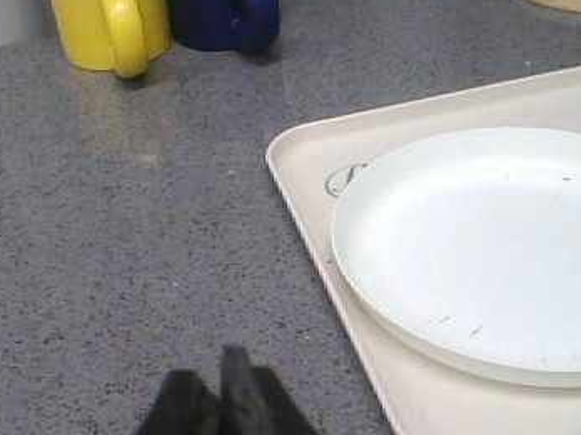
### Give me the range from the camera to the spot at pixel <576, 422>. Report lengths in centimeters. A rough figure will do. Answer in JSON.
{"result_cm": 34}

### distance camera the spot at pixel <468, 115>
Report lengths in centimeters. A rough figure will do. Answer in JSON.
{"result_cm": 53}

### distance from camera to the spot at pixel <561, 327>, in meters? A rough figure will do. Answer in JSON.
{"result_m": 0.38}

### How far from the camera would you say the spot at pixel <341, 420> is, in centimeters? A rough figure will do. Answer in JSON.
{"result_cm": 34}

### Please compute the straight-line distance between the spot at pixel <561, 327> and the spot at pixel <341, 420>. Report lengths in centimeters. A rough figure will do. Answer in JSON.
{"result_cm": 11}

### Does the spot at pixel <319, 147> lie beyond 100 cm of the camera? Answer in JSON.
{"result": false}

